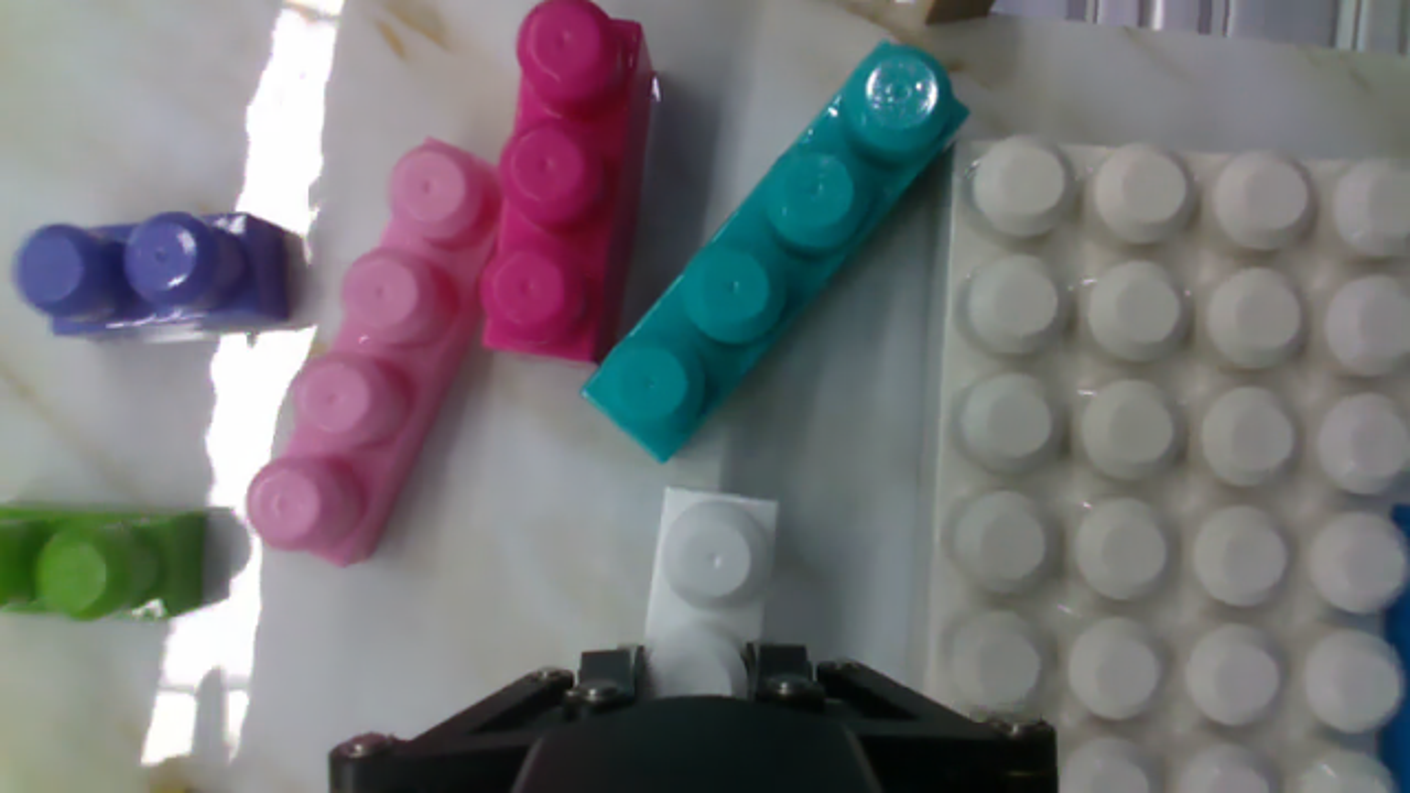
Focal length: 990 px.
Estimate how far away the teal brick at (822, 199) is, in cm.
24.9
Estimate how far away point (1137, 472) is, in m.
0.266
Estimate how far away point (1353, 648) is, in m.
0.264
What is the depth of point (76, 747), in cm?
31.2
